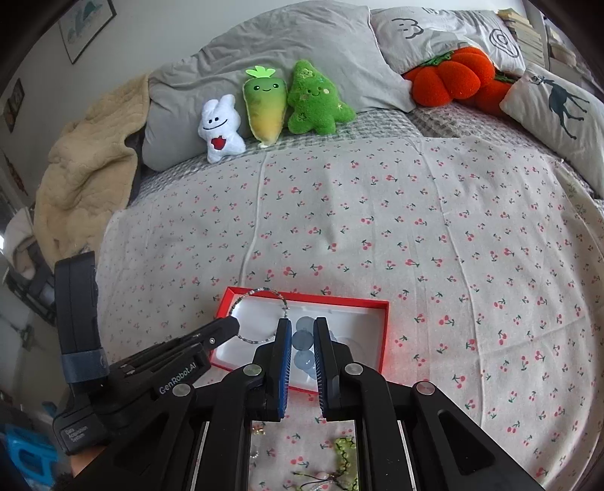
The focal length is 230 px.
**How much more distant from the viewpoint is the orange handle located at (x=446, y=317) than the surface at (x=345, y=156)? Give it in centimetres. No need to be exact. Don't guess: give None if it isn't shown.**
None

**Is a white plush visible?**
yes

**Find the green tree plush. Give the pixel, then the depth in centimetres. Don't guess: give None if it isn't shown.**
(x=315, y=100), 43 centimetres

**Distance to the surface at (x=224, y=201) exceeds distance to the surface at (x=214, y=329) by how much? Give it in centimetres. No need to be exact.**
Just about 23 centimetres.

